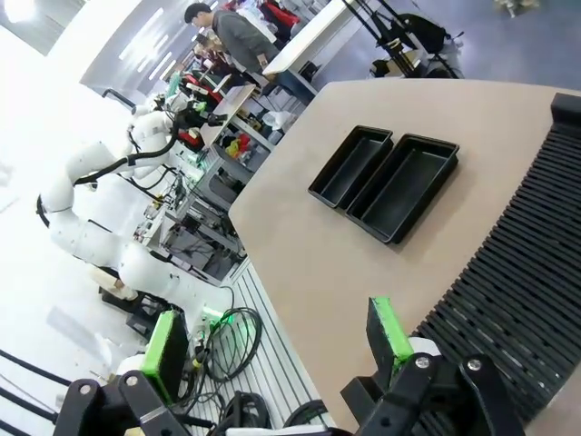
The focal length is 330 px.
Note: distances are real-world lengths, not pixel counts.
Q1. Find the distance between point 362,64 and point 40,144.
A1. roughly 380.3 cm

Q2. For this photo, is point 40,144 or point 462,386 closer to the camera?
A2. The nearer one is point 462,386.

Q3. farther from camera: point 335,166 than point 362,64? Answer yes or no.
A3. No.

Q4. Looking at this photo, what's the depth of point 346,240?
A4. Its depth is about 59.0 cm.

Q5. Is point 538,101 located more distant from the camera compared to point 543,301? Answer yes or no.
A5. Yes.

